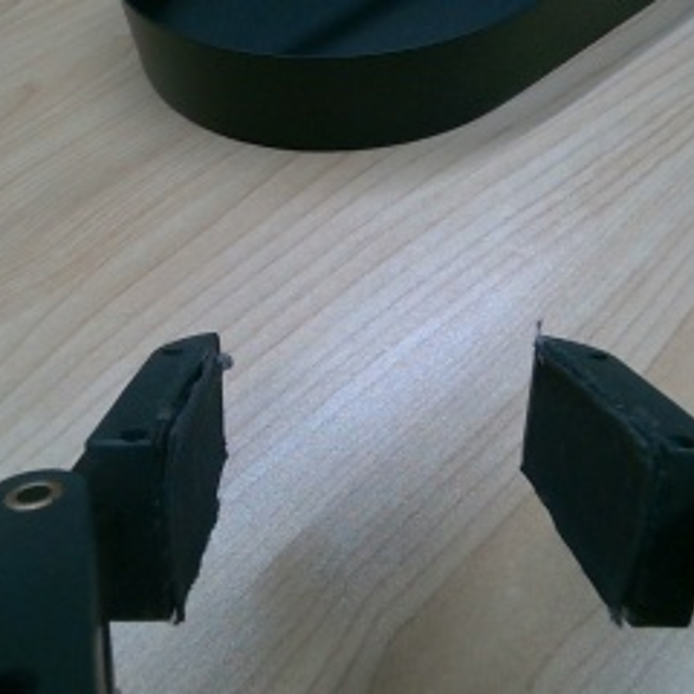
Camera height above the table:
126 millimetres.
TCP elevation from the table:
27 millimetres.
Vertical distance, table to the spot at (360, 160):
0 millimetres.
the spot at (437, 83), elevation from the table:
17 millimetres.
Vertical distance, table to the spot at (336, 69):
26 millimetres.
